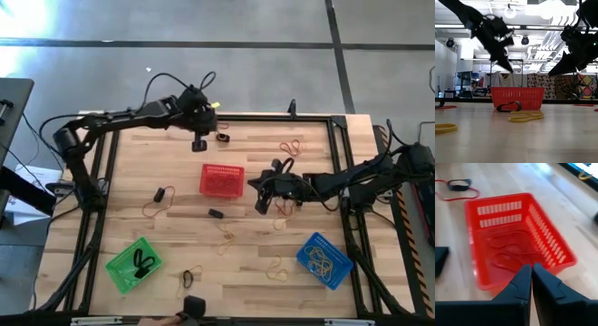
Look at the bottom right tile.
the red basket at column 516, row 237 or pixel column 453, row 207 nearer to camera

The red basket at column 516, row 237

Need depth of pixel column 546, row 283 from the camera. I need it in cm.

7.1 centimetres

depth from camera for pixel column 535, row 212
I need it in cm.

24.1 centimetres

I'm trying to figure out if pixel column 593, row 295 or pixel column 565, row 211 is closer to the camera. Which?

Pixel column 593, row 295

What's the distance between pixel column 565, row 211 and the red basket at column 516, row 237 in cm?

13.8 centimetres

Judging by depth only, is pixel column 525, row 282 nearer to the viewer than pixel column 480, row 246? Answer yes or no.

Yes

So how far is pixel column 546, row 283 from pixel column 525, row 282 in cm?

1.0 centimetres

